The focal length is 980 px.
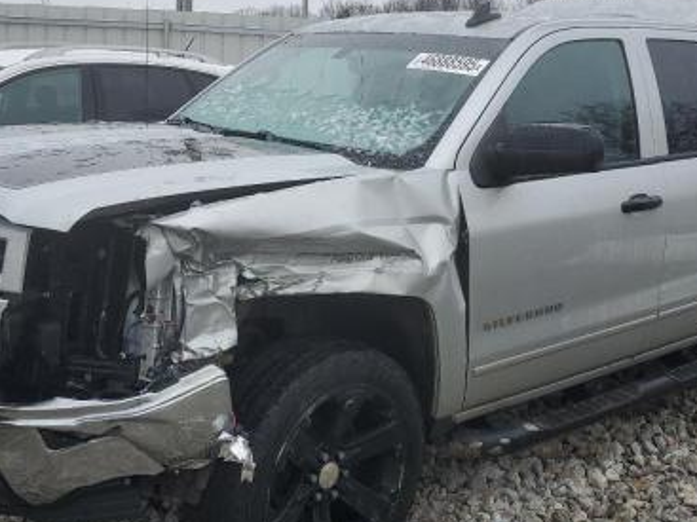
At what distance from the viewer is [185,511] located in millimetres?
2925

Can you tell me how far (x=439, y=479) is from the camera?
4050mm

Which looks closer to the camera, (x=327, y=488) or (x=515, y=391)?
(x=327, y=488)

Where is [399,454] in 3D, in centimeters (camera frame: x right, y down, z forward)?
(17, 64, 323)

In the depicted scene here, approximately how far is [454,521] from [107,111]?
409cm

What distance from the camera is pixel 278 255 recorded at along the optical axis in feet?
9.15

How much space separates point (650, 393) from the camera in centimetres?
419

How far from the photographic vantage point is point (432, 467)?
4.12 m

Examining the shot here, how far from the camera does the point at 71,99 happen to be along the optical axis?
650 cm

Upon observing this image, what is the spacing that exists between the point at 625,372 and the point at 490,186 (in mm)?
1924

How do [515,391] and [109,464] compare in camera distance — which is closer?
[109,464]

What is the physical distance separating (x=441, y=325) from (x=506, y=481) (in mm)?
1166

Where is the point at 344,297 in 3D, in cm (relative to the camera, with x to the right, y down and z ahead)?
(-1, 11, 307)

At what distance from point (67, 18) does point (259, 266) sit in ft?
42.6

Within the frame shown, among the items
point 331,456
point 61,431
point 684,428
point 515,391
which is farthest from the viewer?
point 684,428

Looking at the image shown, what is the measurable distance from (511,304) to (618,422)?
1.61 m

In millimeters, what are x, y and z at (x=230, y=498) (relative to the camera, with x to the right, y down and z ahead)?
(-335, 676, 2813)

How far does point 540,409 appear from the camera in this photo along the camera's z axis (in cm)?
422

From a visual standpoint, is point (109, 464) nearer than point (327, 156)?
Yes

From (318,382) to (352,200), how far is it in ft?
1.84

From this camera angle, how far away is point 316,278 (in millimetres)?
2868

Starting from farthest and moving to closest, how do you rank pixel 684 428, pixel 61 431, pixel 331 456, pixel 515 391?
pixel 684 428 > pixel 515 391 > pixel 331 456 > pixel 61 431

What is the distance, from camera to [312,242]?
285cm
